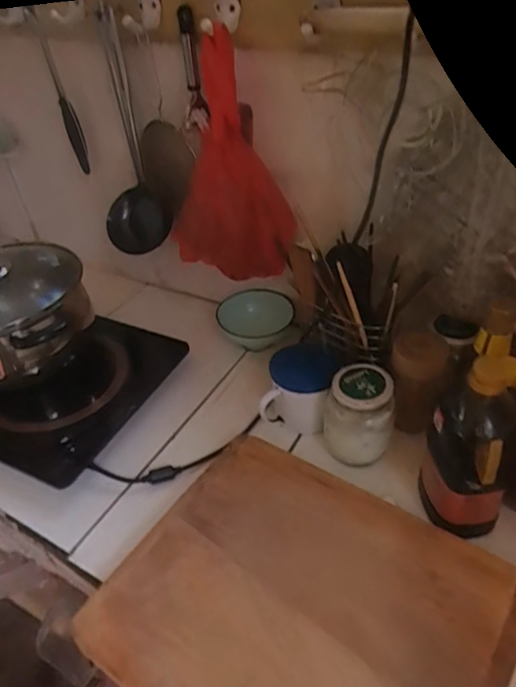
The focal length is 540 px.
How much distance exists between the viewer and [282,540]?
0.580 meters

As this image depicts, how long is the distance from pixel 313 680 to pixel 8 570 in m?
1.039

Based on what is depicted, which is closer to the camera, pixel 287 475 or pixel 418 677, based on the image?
pixel 418 677

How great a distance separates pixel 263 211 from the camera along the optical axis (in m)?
0.739

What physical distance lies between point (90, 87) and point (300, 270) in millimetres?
431

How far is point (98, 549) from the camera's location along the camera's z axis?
654 mm

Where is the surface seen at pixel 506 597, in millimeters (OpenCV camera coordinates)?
(246, 251, 529)

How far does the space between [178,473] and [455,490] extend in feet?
1.148

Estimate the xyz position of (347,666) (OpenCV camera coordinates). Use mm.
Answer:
(83, 299, 496)

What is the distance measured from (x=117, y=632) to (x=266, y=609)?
0.154 meters

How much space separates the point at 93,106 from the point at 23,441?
55.5 cm

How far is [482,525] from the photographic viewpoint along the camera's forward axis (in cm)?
60.5

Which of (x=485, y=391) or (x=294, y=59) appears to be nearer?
(x=485, y=391)

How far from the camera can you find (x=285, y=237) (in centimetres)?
79.1

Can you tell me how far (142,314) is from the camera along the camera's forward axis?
1.014 meters

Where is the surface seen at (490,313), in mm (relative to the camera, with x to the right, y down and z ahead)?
(275, -36, 634)

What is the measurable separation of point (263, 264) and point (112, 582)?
468 millimetres

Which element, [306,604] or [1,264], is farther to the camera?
[1,264]

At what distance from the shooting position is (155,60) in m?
0.704

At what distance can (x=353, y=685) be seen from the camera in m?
0.485

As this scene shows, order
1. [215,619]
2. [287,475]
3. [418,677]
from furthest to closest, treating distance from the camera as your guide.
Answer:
[287,475] > [215,619] > [418,677]

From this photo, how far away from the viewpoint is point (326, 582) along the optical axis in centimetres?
55.1

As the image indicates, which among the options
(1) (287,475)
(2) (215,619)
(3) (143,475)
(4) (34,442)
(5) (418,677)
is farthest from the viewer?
(4) (34,442)
